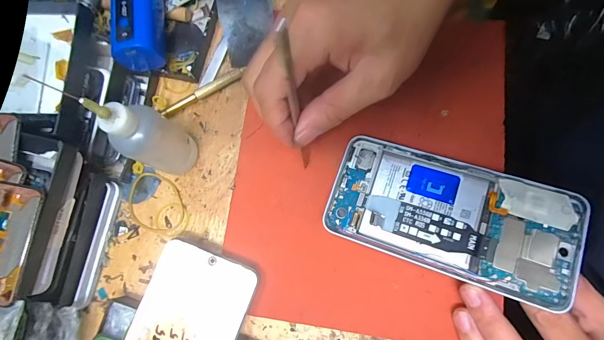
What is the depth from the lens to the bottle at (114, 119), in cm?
21.9
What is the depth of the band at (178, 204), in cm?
26.8
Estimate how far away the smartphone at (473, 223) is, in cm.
22.6
